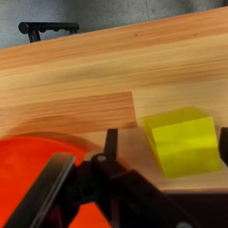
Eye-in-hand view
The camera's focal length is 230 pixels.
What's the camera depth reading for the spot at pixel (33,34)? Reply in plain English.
The spot at pixel (33,34) lies at roughly 0.356 m from the camera.
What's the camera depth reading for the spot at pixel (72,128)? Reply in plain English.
The spot at pixel (72,128) lies at roughly 0.196 m from the camera.
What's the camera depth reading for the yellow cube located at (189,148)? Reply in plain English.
The yellow cube located at (189,148) lies at roughly 0.151 m from the camera.
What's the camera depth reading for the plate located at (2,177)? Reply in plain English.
The plate located at (2,177) lies at roughly 0.232 m from the camera.
